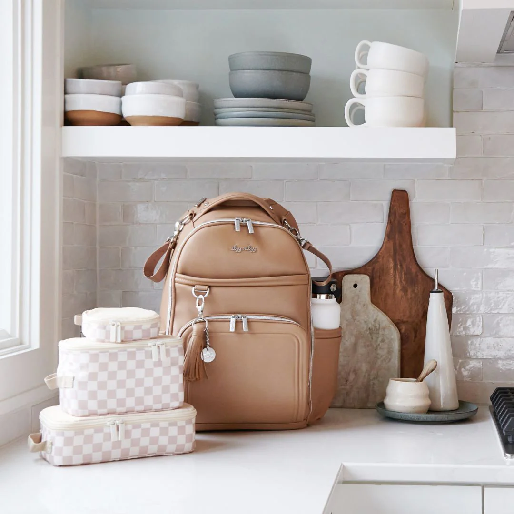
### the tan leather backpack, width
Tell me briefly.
0.31 m or so.

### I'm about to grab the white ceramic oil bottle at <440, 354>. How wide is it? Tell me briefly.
Maybe 0.05 m.

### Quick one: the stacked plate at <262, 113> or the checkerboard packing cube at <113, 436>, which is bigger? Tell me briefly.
bigger is the checkerboard packing cube

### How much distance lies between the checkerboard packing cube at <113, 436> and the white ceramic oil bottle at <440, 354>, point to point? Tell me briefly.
Close to 0.70 m.

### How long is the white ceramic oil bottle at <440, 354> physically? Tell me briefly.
It's 0.28 m long.

